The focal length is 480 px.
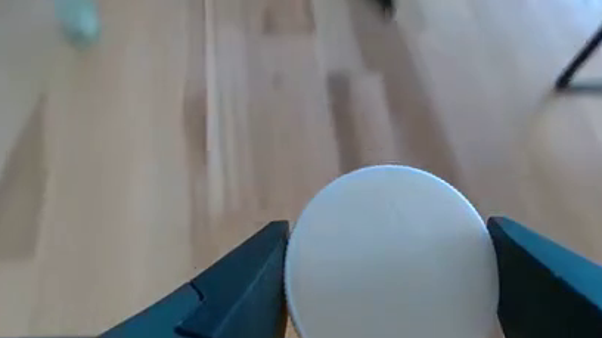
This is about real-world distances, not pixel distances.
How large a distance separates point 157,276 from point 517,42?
353mm

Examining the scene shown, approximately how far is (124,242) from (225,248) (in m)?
0.056

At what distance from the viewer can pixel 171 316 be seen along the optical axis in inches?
2.58

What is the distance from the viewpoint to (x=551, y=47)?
415 mm

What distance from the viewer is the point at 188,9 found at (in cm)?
38.1

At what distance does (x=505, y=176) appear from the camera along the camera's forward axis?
0.338 metres

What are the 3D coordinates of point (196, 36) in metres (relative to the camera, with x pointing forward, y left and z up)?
(0.370, 0.078, 0.101)

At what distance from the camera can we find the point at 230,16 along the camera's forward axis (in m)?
0.384

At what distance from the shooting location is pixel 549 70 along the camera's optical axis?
400 millimetres

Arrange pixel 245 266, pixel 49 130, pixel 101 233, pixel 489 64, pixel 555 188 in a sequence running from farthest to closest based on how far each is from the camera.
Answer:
1. pixel 489 64
2. pixel 555 188
3. pixel 49 130
4. pixel 101 233
5. pixel 245 266

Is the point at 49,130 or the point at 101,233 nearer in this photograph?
the point at 101,233

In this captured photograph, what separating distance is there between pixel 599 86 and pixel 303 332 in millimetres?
418

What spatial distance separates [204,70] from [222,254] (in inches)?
5.56

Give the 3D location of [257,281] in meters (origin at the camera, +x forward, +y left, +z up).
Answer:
(0.078, 0.007, -0.018)

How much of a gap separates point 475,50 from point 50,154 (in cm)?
33.2

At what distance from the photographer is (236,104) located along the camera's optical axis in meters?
0.342

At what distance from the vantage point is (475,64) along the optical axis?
0.392m

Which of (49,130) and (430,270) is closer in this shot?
(430,270)

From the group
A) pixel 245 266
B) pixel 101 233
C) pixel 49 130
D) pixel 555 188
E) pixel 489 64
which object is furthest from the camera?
pixel 489 64

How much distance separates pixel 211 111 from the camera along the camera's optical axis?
337 millimetres

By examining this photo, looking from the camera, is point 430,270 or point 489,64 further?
point 489,64

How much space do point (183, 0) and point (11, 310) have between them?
0.248 m

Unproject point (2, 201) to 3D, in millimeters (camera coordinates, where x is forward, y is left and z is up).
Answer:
(290, 170, -18)
